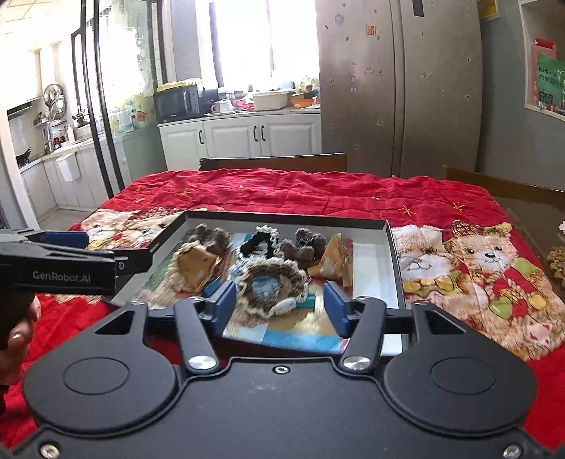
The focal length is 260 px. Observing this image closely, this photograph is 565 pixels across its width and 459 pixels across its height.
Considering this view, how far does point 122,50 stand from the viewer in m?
1.52

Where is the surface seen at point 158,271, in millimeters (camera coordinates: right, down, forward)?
(-169, 69, 334)

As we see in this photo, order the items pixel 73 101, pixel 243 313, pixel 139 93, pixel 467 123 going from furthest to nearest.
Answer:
pixel 73 101, pixel 139 93, pixel 467 123, pixel 243 313

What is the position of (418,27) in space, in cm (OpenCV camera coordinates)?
(68.9, -97.0, 90.6)

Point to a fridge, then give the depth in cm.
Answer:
[399,88], 110.7 cm

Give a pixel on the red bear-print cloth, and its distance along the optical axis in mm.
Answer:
(318, 191), 525 mm

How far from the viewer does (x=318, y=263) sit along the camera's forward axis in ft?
1.04

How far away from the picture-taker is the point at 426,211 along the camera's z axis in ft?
1.38

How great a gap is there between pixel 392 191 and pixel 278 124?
1.38 m

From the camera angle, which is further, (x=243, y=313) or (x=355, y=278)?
(x=355, y=278)

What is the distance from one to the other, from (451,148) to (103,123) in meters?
2.24

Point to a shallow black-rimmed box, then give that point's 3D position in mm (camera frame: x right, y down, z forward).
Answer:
(283,216), at (3, -8, 380)

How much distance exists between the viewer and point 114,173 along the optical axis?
1.66 meters

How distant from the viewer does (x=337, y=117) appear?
1277 mm

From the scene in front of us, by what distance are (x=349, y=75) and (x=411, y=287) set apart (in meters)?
1.21

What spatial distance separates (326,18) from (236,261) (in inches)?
50.76

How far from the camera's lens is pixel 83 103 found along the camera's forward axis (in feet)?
8.24

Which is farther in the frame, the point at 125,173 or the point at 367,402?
the point at 125,173

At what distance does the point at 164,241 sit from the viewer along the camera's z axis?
0.37m

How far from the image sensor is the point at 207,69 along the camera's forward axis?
1985 mm
